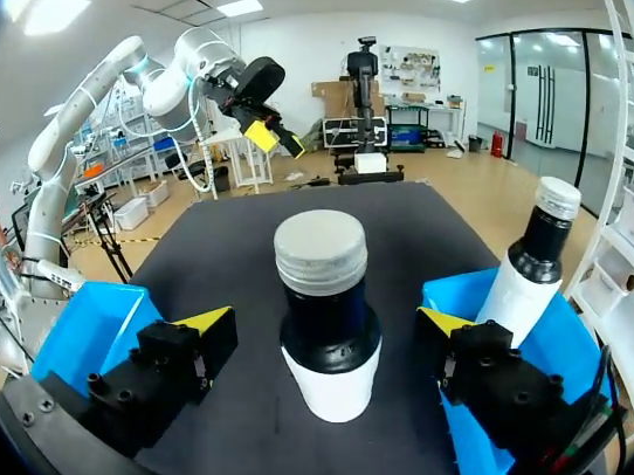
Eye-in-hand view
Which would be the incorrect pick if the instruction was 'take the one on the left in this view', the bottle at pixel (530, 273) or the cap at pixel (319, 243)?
The bottle.
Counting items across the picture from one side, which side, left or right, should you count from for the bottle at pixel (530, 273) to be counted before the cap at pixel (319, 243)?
Right.
